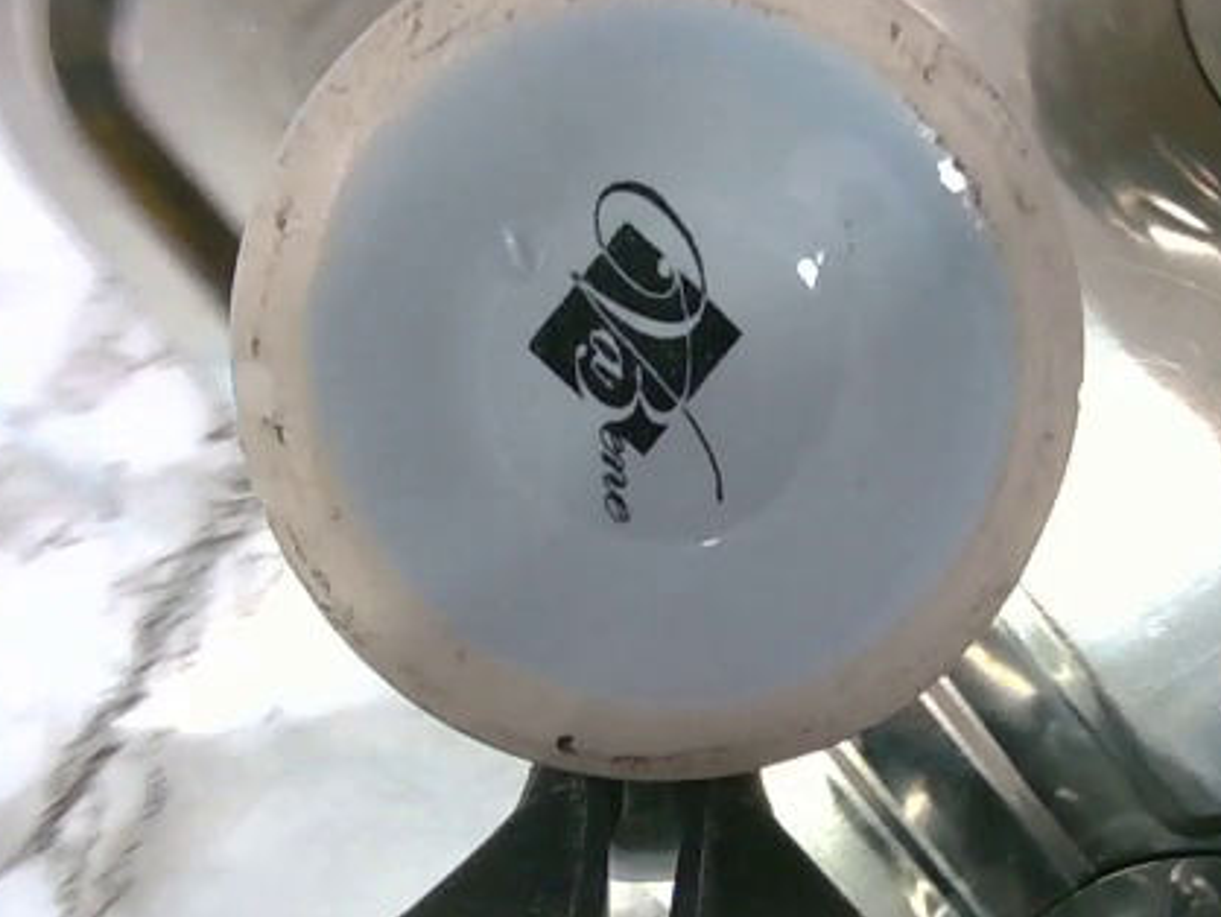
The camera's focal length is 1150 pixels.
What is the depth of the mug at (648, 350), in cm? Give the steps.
Physical span ≈ 8.2 cm
Opposite edges: (235, 350), (1079, 350)
Span in pixels = 1079 - 235 = 844 px
Distance from the camera = focal length * physical span / span in pixels = 1150 * 8.2 / 844 = 11.2 cm
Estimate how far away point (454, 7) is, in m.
0.104
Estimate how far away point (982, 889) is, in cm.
23.0
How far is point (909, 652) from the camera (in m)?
0.116
